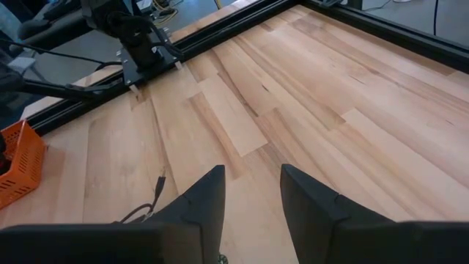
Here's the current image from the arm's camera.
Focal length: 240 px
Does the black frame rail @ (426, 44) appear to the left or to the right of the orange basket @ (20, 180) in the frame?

Right.

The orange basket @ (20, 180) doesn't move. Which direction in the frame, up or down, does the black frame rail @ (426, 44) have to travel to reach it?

Down.

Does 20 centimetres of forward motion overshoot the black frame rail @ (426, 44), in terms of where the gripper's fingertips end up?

No.

